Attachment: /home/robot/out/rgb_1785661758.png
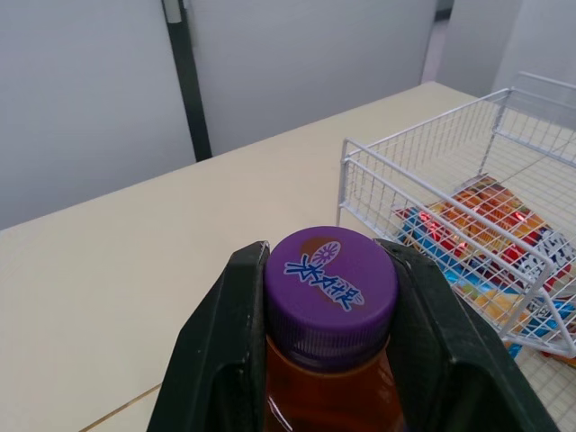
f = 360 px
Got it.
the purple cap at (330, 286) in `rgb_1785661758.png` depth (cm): 7.5
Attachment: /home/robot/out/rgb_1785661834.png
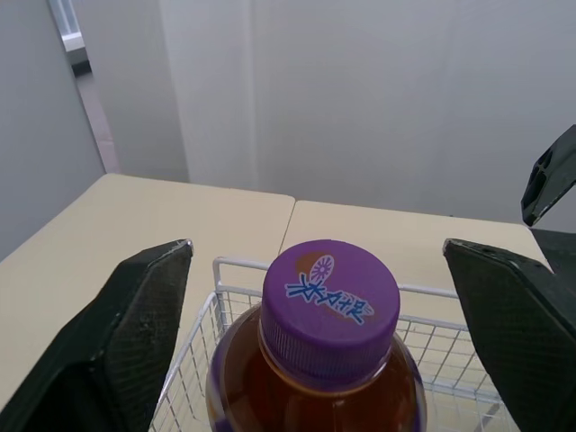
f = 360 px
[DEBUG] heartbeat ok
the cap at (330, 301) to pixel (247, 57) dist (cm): 95.0
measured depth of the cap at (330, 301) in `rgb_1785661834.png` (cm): 6.8
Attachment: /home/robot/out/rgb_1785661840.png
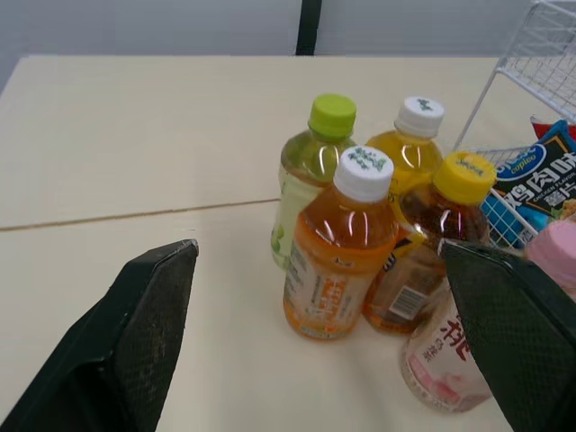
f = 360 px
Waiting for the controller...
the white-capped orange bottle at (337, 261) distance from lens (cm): 20.4
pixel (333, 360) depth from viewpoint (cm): 27.3
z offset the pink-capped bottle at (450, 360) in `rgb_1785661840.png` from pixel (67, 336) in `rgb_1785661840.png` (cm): 15.0
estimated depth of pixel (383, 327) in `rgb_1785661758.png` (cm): 7.3
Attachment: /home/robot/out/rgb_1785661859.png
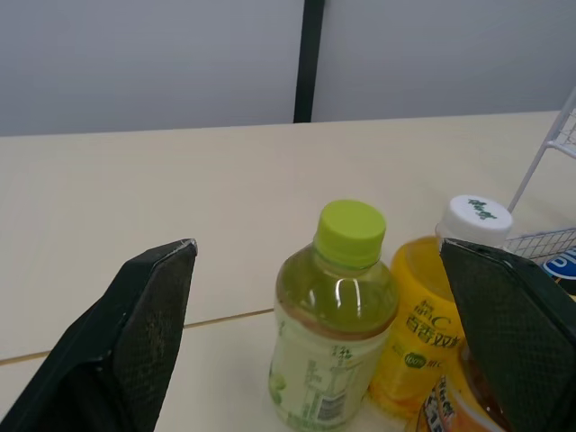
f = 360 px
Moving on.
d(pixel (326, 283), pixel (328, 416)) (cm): 9.7
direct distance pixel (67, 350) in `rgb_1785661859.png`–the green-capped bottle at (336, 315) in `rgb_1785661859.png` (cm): 12.0
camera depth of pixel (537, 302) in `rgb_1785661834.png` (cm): 6.4
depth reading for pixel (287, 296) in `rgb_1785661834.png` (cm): 6.8
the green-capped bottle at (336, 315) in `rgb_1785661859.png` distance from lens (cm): 16.0
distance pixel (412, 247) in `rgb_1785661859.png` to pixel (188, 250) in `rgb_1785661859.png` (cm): 12.9
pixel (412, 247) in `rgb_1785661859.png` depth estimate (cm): 18.6
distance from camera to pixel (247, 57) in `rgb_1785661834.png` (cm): 90.7
